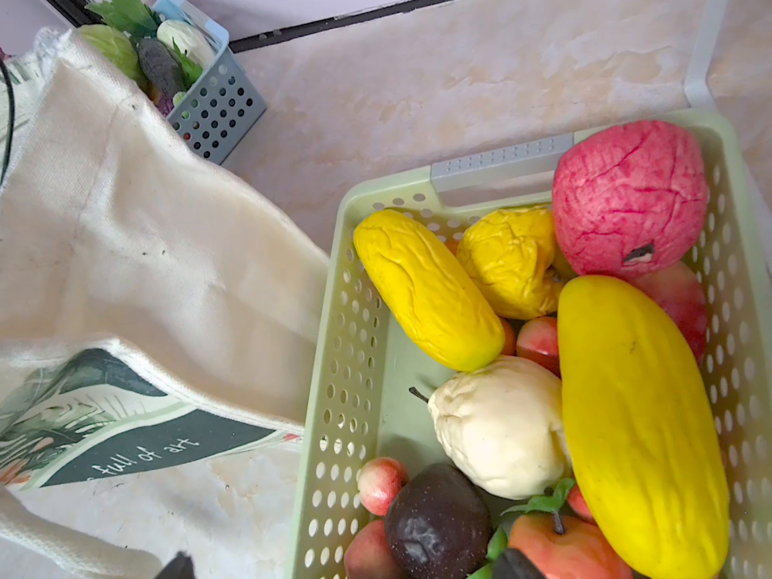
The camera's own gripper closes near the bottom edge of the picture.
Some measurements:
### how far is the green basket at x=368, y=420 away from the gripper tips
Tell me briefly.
About 21.6 cm.

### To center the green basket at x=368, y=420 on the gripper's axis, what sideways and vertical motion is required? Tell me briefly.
It's 2.0 cm to the right and 10.8 cm down.

